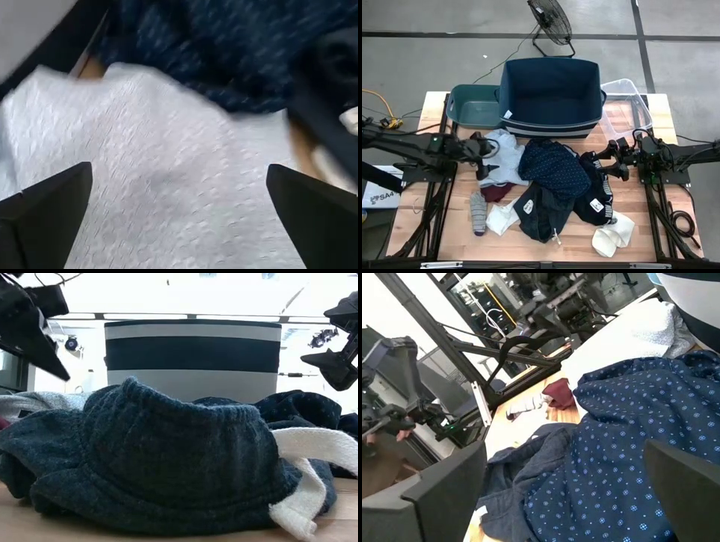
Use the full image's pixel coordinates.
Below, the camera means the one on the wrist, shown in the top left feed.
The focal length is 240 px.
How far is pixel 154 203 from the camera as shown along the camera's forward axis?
0.566 ft

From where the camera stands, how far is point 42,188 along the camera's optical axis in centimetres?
7.5

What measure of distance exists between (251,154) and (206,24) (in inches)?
5.23

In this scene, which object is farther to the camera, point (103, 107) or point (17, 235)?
point (103, 107)

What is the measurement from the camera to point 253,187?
19.6cm

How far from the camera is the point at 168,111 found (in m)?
0.20

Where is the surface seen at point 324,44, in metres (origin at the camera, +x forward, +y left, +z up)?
(0.270, -0.154, 0.096)

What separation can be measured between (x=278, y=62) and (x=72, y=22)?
7.57 inches

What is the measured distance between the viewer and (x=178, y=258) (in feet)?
0.55

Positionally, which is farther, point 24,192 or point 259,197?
point 259,197

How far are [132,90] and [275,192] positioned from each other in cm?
13.0

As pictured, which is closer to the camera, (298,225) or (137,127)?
(298,225)

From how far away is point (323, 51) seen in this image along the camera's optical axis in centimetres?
26.7

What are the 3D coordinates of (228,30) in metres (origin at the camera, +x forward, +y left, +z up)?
(0.234, -0.046, 0.099)

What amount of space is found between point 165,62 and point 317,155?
18.7 centimetres

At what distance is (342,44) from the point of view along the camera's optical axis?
26.9 centimetres

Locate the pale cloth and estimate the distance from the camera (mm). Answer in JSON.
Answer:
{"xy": [164, 134], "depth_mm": 189}

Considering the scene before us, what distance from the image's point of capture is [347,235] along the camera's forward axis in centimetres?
7.1
